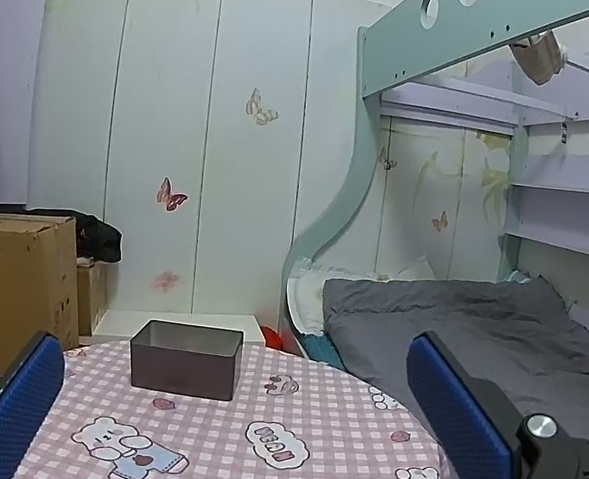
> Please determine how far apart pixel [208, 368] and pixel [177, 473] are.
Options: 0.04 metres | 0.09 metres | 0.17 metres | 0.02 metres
0.17 metres
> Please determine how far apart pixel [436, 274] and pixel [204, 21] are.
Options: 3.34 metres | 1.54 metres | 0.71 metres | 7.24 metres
1.54 metres
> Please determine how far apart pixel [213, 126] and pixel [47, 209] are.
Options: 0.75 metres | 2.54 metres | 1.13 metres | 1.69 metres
0.75 metres
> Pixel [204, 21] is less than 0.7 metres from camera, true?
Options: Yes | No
No
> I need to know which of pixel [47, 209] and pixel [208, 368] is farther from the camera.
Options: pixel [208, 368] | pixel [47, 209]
pixel [47, 209]
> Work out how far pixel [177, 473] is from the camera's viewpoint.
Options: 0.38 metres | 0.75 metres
0.38 metres
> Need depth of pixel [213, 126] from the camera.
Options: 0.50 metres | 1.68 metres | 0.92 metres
1.68 metres
